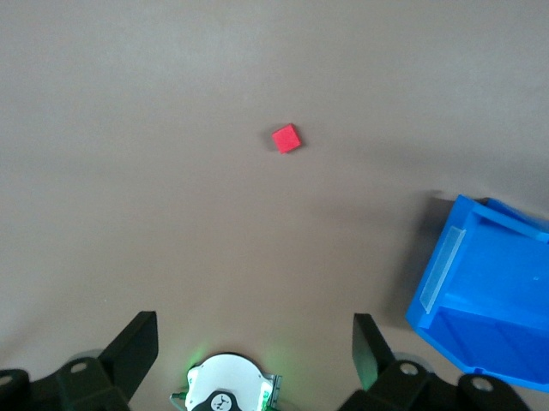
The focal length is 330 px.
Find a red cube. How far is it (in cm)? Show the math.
Location: (286, 139)
Edge pixels: (275, 144), (297, 133)
Size in pixels = √((297 − 275)² + (144 − 133)²) = 25 px
Real size ≈ 3.8 cm
Depth = focal length × real size / size in pixels = 330 × 3.8 / 25 = 50.2 cm
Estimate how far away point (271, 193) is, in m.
0.58
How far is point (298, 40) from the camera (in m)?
0.50
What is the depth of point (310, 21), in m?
0.49
